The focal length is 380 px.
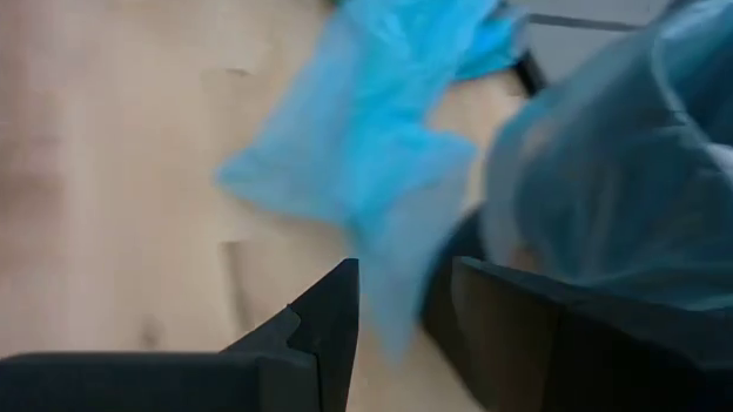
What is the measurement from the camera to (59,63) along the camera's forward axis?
28.8 cm

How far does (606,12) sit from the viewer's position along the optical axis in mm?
2244

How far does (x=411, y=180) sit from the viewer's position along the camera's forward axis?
25.0 centimetres

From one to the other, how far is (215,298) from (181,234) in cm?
5.2

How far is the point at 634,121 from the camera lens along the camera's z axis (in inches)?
4.21

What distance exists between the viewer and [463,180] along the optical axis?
0.250 meters

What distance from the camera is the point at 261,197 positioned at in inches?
11.06

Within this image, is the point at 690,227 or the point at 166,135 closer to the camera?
the point at 690,227

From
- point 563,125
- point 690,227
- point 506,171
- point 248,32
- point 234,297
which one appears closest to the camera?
point 690,227

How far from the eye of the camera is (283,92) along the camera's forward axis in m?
0.342

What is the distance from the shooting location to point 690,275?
0.100 meters

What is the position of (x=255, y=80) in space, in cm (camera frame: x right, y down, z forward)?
(-9.9, -11.2, 33.8)

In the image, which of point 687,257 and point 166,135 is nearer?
point 687,257

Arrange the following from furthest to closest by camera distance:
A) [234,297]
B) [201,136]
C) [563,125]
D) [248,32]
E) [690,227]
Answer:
[248,32], [201,136], [234,297], [563,125], [690,227]

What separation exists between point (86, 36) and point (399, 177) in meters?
0.277

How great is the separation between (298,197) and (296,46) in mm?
176

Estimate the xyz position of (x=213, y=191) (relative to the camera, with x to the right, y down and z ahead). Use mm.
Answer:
(-116, -11, 287)

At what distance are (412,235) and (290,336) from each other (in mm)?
184

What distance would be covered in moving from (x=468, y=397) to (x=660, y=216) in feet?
0.756

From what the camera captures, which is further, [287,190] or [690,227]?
[287,190]

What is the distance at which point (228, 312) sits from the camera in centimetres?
25.7

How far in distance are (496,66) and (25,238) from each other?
0.448 meters

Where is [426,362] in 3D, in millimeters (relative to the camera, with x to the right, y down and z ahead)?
(46, 118, 286)
